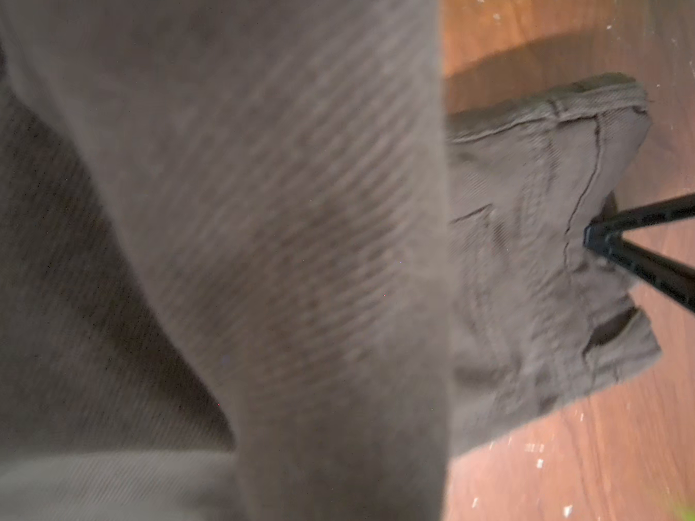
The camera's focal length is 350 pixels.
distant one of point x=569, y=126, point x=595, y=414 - point x=595, y=414
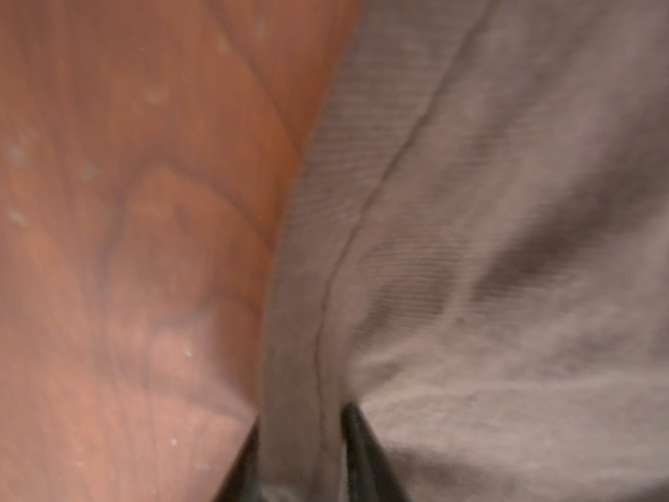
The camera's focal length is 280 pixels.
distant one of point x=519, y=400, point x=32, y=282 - point x=519, y=400
